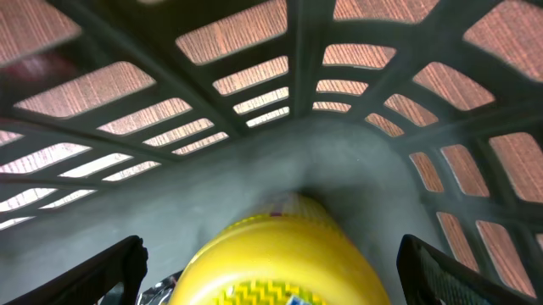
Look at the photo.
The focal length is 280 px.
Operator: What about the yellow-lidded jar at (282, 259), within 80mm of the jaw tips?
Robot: Yes.
